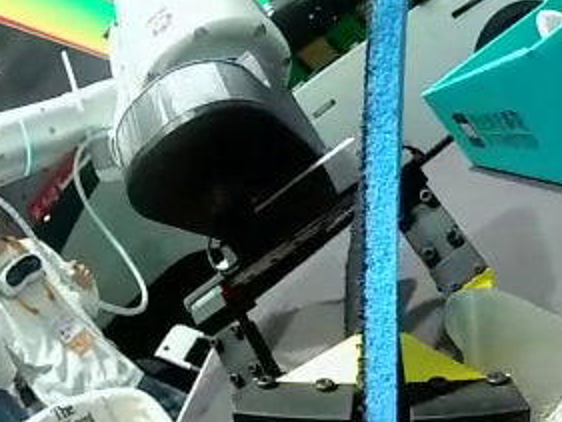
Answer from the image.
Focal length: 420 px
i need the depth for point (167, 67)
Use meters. About 0.212m from the camera.
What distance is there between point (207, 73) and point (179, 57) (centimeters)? Approximately 7.6cm.
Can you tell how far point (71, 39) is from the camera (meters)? It's about 5.593m away.
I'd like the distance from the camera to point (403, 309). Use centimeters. Its depth is about 40.8cm.
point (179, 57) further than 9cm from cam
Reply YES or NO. YES.
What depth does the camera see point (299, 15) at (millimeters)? I'd estimate 2557mm.
